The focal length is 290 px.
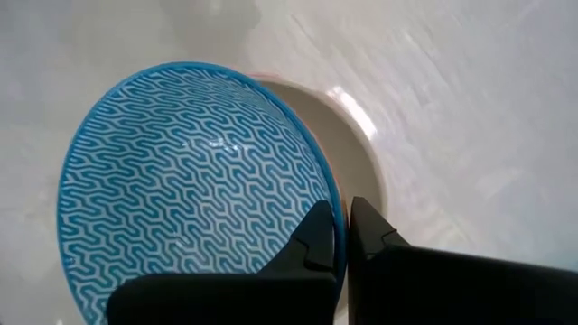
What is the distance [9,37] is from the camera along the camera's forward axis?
307 millimetres

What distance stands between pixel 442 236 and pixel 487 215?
4.4cm

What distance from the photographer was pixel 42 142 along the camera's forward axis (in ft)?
0.99

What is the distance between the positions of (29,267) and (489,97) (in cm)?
48.2

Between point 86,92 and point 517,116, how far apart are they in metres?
0.42

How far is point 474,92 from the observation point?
264mm

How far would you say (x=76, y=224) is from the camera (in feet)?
0.41

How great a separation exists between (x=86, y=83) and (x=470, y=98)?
0.38 m

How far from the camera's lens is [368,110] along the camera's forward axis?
0.27 m

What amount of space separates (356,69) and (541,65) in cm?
16.4

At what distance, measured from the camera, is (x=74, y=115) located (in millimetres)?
300

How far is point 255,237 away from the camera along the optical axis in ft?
0.45

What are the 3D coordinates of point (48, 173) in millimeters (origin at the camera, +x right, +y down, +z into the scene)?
(-252, 11, 300)

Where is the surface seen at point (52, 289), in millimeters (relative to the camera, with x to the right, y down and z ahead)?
(-242, 128, 295)

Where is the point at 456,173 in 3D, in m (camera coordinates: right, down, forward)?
(0.150, 0.009, 0.261)

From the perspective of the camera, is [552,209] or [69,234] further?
[552,209]

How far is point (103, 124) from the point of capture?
0.12 meters

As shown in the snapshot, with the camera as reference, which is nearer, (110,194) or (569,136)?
(110,194)

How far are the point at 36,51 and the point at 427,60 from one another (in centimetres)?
39.8

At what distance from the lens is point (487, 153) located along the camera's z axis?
260 mm
